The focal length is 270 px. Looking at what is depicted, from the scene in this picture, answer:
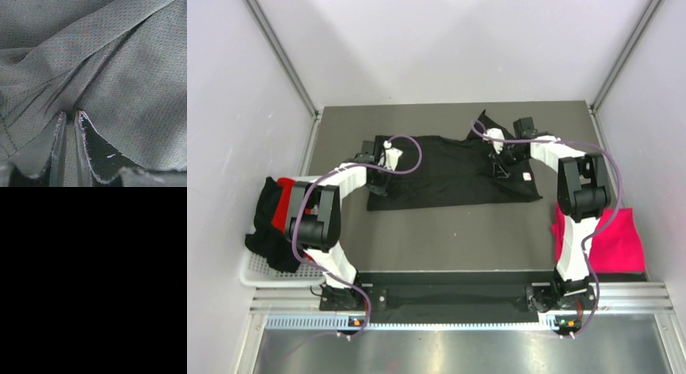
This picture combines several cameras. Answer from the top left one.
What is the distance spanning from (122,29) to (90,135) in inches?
1.91

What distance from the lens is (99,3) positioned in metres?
0.12

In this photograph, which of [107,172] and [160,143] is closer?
[107,172]

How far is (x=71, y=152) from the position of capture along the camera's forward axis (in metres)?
0.16

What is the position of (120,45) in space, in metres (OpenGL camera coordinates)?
(0.012, 0.023, -0.126)

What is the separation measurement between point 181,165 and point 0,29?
124 millimetres

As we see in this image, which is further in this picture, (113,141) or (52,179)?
(113,141)

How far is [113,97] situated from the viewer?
5.57 inches

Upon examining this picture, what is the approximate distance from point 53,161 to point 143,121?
77mm

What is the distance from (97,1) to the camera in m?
0.12

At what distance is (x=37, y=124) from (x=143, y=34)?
0.07 m

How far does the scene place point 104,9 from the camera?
0.385 ft

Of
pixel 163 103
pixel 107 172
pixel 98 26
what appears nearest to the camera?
pixel 107 172

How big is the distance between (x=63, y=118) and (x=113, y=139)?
3.6cm

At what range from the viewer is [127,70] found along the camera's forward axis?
133 millimetres

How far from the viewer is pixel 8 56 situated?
0.12 metres

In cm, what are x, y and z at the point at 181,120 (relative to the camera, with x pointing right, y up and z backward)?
(4.5, -1.4, -14.3)

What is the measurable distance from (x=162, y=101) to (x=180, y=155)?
0.03 m

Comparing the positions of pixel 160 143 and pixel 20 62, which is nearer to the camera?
pixel 20 62

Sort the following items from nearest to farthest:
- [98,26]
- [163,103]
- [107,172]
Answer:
[107,172], [98,26], [163,103]

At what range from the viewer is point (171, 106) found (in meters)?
0.14

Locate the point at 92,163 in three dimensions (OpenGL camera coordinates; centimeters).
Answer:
(0.0, -2.1, -7.9)

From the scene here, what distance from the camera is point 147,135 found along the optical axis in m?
0.15
